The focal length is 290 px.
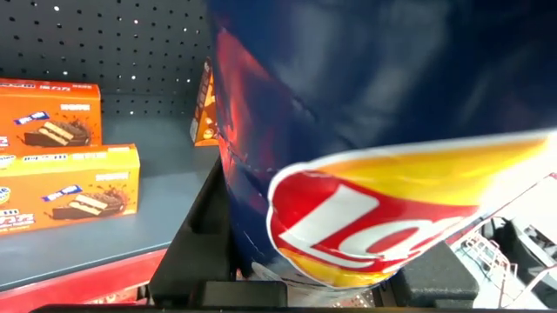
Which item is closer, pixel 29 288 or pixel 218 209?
pixel 218 209

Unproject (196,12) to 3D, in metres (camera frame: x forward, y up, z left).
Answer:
(0.452, 0.227, 0.126)

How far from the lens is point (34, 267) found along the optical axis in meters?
0.307

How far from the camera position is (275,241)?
0.211 feet

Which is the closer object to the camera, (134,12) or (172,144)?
(134,12)

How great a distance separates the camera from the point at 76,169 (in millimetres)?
305

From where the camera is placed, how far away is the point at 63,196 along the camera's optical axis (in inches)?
12.57

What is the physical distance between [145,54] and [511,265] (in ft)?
7.084

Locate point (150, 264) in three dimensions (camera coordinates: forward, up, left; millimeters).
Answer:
(359, -137, 157)

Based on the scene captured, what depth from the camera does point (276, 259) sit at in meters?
0.069

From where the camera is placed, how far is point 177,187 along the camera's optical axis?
446 mm

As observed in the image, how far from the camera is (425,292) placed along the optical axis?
73mm

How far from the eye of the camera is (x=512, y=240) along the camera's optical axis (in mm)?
1686

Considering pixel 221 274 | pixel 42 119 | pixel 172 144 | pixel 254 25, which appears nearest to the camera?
pixel 254 25

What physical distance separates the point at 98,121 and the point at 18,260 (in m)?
0.196

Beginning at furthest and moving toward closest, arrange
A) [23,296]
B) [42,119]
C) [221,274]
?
[42,119] → [23,296] → [221,274]

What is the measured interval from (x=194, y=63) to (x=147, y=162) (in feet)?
0.628

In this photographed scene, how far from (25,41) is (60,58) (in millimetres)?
40

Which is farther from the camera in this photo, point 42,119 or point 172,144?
point 172,144

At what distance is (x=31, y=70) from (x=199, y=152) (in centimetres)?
26.5

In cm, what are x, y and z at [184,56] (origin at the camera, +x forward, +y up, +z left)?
(49.2, 17.1, 15.6)

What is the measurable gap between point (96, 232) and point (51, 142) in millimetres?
160

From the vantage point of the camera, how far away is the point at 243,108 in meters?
0.050
